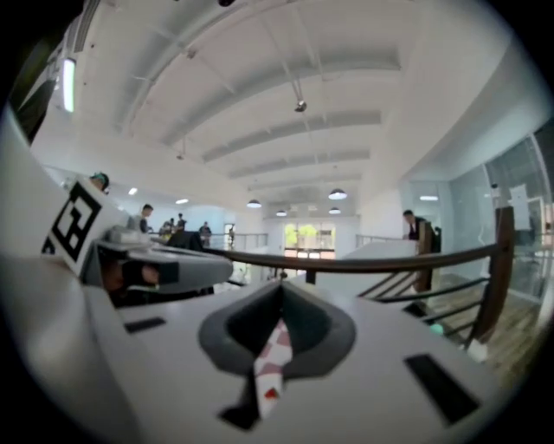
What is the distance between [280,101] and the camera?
7.247ft

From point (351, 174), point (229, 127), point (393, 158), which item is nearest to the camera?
point (393, 158)

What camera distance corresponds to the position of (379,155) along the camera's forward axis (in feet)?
9.357

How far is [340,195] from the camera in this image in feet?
12.223

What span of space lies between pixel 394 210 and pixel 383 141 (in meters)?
1.762

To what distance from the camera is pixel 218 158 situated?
4022 mm

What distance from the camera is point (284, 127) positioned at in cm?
303.2

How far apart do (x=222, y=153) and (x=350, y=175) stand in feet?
16.343

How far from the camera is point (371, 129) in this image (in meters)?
2.573

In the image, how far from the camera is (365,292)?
1696 mm

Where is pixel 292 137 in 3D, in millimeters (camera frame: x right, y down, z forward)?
(326, -2312, 3314)

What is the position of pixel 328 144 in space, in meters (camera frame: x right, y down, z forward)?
(1.442, -2.260, 3.479)

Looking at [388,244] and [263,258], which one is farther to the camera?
[388,244]

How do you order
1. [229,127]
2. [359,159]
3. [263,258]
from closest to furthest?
[263,258] → [229,127] → [359,159]

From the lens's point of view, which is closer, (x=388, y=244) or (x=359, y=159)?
(x=388, y=244)

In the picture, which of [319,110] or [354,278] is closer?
[354,278]

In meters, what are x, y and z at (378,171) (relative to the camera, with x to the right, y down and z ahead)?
(2.819, -1.387, 3.104)

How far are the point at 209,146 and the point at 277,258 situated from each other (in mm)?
4571

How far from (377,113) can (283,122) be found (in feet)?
7.634

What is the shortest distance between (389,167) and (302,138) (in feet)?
7.909

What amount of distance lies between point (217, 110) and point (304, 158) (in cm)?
310.6

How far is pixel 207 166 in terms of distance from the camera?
181.29 inches

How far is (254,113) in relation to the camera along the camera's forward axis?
253.4 centimetres
